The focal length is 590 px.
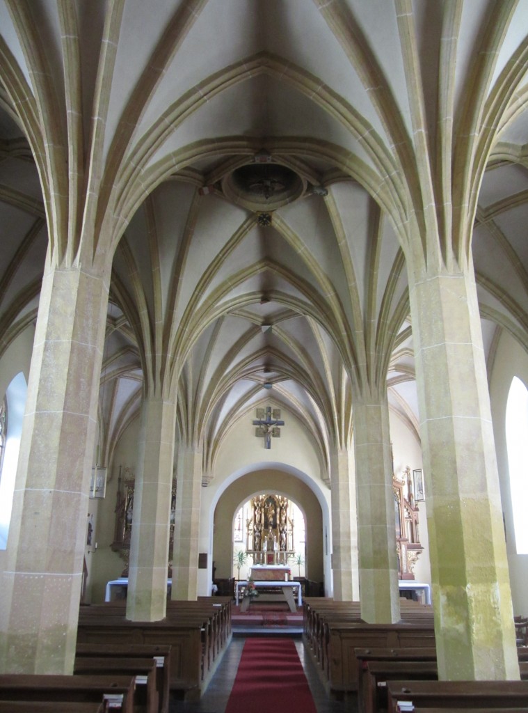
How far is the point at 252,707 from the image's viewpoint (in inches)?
373

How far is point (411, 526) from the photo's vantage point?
24.5 m

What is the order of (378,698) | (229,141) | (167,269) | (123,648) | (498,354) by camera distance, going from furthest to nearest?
(498,354) > (167,269) > (229,141) > (123,648) > (378,698)

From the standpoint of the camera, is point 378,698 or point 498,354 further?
point 498,354

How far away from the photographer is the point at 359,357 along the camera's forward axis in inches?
523

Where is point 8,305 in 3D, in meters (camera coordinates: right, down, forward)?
(-5.94, -1.19, 13.85)

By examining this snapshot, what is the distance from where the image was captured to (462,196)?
7809 millimetres

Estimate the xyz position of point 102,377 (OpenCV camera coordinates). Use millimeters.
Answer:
(-5719, 727, 21078)

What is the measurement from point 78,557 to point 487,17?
27.2 feet

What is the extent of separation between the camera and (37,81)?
25.0ft

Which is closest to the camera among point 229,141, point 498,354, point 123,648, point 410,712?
point 410,712

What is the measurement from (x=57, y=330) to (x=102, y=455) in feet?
61.1

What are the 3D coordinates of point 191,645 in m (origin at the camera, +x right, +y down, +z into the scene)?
(-1.20, 4.77, 9.84)

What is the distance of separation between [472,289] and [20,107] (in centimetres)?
636

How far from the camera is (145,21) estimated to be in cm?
802

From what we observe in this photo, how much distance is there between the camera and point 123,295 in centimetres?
1334

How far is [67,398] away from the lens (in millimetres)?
6879

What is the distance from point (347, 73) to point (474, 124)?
2145 millimetres

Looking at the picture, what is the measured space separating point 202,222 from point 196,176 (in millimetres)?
1434

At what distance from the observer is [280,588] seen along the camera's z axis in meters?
25.2

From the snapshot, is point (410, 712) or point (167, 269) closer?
point (410, 712)

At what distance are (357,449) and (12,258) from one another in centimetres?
872
